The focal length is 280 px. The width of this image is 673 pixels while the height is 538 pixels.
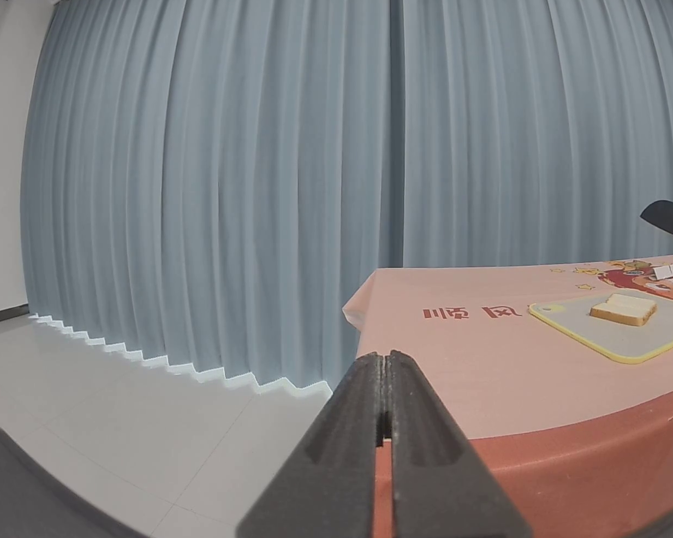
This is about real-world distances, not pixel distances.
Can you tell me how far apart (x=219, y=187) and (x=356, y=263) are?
721 mm

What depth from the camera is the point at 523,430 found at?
163mm

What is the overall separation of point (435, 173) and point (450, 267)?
1.323ft

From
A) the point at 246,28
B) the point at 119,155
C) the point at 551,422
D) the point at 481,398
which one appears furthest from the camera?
the point at 119,155

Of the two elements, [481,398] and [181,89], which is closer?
[481,398]

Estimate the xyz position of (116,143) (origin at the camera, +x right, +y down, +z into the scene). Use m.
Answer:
(-1.278, -0.639, 1.308)

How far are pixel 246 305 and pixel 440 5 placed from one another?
66.80 inches

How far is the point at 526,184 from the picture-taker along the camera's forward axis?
3.372 feet

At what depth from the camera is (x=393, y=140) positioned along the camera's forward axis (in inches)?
42.47

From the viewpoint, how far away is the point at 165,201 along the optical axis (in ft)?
4.344

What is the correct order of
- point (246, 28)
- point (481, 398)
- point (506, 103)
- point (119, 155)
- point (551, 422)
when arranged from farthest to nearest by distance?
point (119, 155)
point (246, 28)
point (506, 103)
point (481, 398)
point (551, 422)

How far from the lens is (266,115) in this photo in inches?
45.41

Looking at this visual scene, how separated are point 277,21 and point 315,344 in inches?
61.87

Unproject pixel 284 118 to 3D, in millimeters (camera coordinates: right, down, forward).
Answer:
(-248, -662, 1153)

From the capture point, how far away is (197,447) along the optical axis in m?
1.005

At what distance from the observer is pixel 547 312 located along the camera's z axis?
345 mm

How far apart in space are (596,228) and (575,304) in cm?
108.5

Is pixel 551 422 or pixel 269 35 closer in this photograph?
pixel 551 422

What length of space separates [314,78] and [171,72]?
0.814m

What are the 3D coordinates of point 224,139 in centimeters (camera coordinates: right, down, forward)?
(-54.3, -58.1, 120.8)

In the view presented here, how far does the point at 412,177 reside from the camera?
1.074 m

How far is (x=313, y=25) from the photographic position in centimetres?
102.6

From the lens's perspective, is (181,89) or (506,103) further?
(181,89)
